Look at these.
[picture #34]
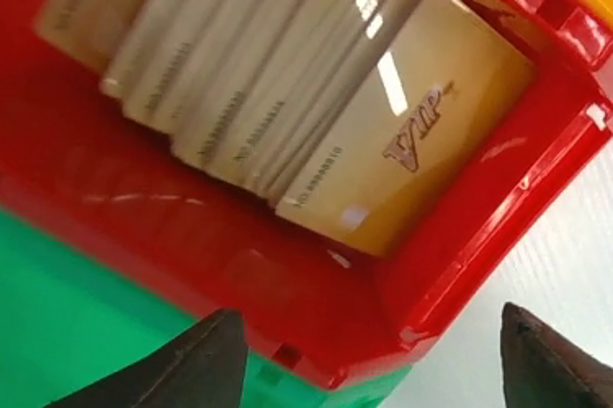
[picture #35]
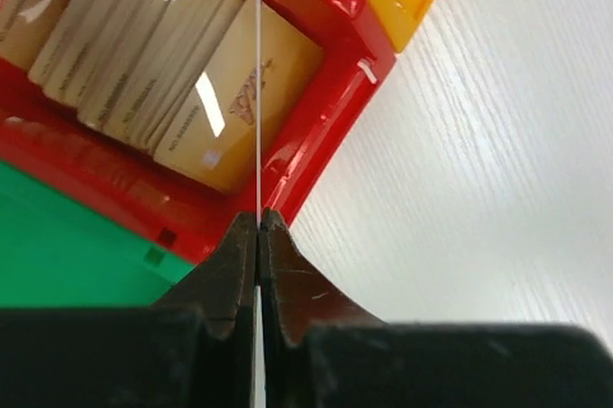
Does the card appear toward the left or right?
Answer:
left
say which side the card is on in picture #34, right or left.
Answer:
right
